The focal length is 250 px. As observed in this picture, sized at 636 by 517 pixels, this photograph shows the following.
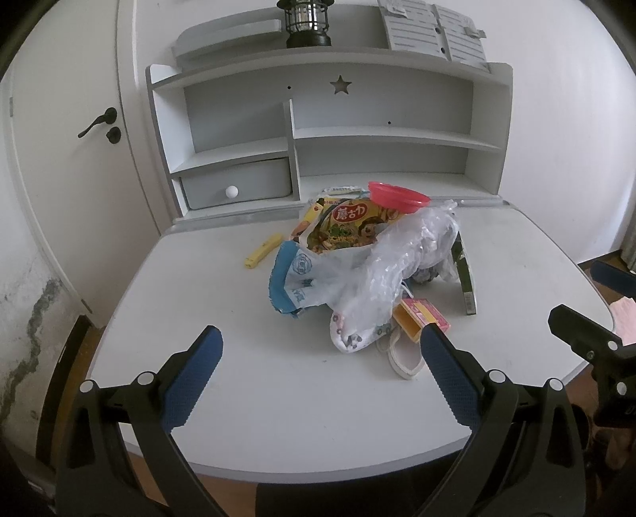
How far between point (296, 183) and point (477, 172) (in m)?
0.466

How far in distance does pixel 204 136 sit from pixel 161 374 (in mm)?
552

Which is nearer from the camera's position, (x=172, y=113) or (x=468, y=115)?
(x=172, y=113)

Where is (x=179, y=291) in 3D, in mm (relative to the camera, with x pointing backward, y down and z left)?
(-274, 42, 177)

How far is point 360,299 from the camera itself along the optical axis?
0.171m

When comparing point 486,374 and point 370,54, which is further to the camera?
point 370,54

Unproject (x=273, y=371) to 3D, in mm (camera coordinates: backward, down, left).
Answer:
(-192, 97, 39)

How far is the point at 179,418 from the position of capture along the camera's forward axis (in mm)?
58

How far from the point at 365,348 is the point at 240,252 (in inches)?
8.51

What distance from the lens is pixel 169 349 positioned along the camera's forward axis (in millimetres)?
206

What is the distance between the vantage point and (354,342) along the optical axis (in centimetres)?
18.7

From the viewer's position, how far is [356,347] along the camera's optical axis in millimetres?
188

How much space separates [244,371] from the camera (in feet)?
0.630

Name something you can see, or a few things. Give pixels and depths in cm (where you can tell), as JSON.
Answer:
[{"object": "yellow wrapper", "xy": [262, 251], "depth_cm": 31.7}, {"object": "clear plastic bag", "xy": [397, 259]}, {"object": "door", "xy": [71, 158]}, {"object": "small drawer", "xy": [238, 186], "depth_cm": 43.4}, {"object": "blue-and-white bag", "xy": [294, 278], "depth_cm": 22.1}, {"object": "yellow snack packet", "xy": [346, 226], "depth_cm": 30.9}]

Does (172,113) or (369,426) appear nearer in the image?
(369,426)

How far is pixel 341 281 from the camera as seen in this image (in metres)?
0.206

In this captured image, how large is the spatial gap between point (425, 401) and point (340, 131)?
43.8cm

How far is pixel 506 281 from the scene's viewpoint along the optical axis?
25.0 cm
